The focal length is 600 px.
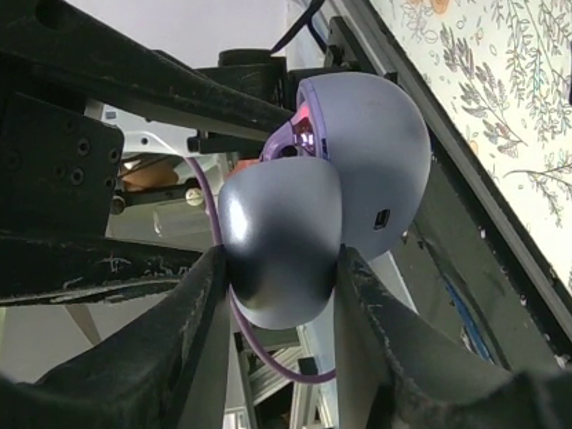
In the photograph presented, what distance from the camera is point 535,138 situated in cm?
29.3

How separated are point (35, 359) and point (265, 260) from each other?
2530 mm

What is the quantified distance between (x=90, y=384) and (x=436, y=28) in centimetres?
38.2

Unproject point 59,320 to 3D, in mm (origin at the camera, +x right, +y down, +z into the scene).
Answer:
(-911, 425, 2420)

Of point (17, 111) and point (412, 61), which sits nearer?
point (17, 111)

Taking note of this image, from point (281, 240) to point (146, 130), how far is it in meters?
0.361

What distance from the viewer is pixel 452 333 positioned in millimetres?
409

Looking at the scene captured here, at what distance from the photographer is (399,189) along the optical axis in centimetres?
13.4

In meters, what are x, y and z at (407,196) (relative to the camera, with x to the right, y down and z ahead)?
(0.028, -0.004, 0.136)

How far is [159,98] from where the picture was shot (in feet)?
0.506

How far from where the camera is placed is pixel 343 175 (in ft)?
0.418

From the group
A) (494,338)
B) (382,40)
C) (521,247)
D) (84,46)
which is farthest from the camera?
(382,40)

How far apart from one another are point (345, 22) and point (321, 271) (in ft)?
1.503

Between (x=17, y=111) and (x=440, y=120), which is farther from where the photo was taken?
(x=440, y=120)

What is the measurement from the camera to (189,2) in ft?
2.452

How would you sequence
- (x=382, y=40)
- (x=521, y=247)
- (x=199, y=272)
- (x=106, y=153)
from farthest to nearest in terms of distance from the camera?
1. (x=382, y=40)
2. (x=521, y=247)
3. (x=106, y=153)
4. (x=199, y=272)

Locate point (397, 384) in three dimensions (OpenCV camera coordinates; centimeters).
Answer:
(1.2, 1.9, 6.7)

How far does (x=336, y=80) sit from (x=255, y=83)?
0.338m

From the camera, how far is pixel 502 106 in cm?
31.7

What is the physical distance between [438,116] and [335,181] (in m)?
0.295

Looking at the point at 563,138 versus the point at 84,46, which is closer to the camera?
the point at 84,46

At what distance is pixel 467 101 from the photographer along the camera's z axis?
353 mm

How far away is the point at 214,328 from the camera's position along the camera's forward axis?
0.101 metres
